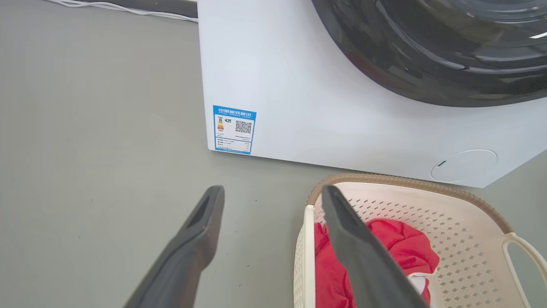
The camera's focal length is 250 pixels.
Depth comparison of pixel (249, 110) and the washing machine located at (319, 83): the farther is pixel (249, 110).
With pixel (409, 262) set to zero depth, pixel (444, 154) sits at 4 inches.
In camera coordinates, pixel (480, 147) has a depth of 16 inches.
